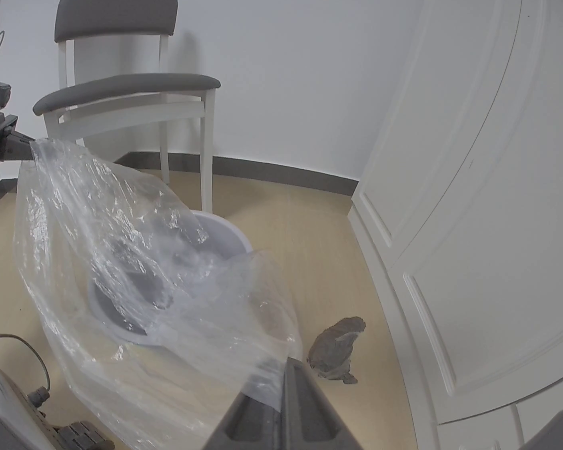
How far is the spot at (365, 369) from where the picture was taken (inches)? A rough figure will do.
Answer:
15
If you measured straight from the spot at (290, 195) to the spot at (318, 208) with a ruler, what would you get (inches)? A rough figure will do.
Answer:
5
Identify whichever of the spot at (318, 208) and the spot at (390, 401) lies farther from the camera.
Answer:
spot at (318, 208)
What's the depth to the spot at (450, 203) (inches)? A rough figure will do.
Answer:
14
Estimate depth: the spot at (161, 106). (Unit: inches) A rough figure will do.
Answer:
15
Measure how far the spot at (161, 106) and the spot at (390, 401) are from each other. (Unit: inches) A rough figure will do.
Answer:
32
